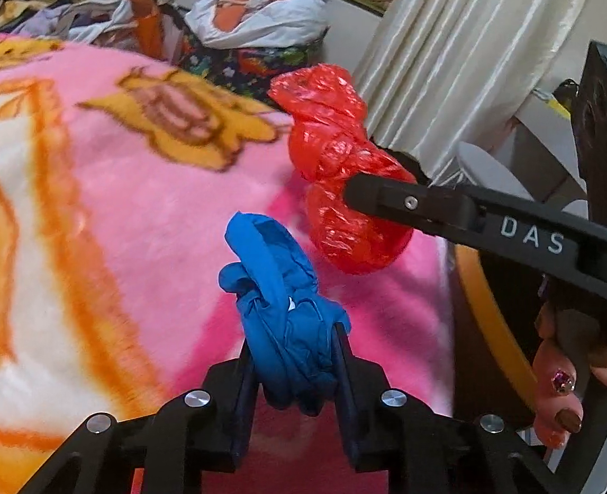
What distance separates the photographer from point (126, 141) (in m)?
0.217

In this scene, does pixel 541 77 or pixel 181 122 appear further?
pixel 541 77

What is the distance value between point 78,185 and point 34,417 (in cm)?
14.4

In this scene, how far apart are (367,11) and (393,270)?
1.334m

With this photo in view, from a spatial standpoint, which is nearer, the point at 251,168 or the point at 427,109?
the point at 251,168

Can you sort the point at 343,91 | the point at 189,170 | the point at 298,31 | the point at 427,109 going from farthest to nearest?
the point at 427,109 → the point at 298,31 → the point at 189,170 → the point at 343,91

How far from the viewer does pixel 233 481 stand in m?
0.107

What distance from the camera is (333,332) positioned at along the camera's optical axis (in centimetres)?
10.7

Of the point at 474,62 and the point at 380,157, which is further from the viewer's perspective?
the point at 474,62

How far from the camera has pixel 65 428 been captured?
0.302 ft

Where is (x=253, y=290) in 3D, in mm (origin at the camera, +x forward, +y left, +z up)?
(110, 17, -15)

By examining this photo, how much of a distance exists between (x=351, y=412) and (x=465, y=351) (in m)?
0.218

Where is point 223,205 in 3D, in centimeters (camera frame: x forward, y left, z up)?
(22.2, 5.6, 2.9)

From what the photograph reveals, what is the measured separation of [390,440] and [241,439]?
0.035 metres

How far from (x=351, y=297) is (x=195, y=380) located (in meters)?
0.117

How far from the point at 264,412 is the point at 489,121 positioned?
4.680 ft

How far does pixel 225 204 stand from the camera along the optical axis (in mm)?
224

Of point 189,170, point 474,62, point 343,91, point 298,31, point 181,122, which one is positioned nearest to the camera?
point 343,91

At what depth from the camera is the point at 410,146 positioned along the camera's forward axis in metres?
1.381

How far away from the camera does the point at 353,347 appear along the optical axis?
18.4cm

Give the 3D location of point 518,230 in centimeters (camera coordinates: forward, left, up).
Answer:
(8.4, -6.5, 0.6)

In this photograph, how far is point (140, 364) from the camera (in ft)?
0.417

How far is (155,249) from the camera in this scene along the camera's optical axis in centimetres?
17.3
